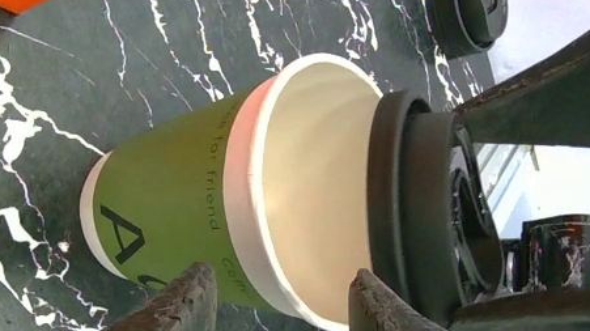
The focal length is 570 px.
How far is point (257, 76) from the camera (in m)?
0.317
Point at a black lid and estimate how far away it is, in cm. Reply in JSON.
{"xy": [432, 228], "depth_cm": 15.6}
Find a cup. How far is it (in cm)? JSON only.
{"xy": [232, 189], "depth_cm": 15.4}
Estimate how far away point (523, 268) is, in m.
0.421
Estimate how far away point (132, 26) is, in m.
0.254
